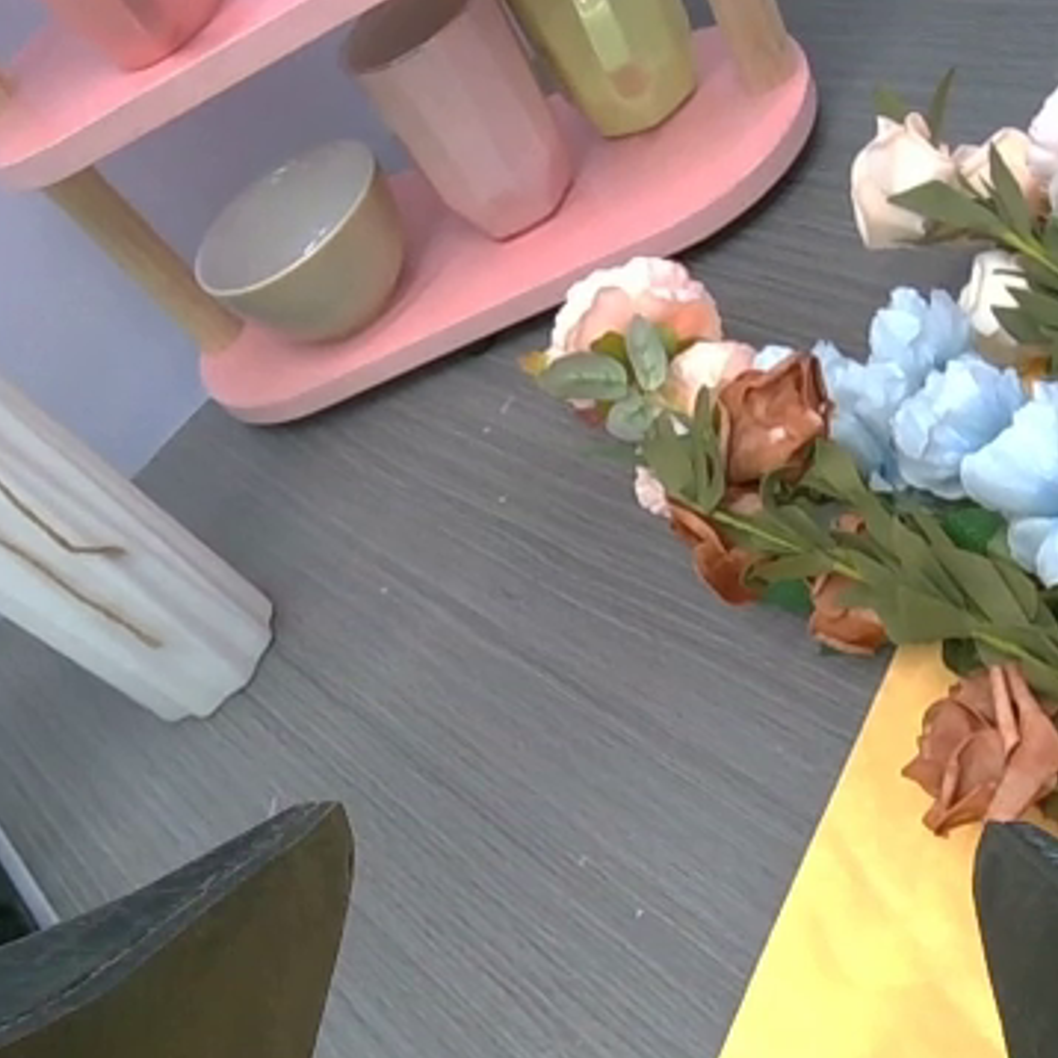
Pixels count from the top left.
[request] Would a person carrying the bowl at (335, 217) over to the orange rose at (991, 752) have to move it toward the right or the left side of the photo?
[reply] right
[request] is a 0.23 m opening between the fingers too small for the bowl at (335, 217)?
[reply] no
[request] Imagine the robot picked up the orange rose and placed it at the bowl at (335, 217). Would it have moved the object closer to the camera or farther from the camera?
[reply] farther
